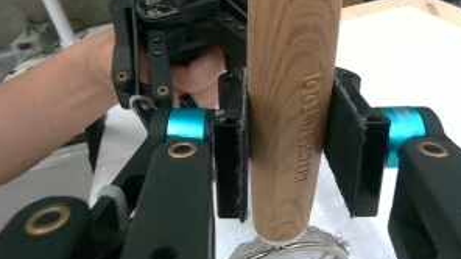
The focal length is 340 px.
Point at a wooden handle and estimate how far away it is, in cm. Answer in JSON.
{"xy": [295, 36], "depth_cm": 7.9}
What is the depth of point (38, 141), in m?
0.313
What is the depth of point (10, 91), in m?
0.306
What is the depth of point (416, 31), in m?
0.503
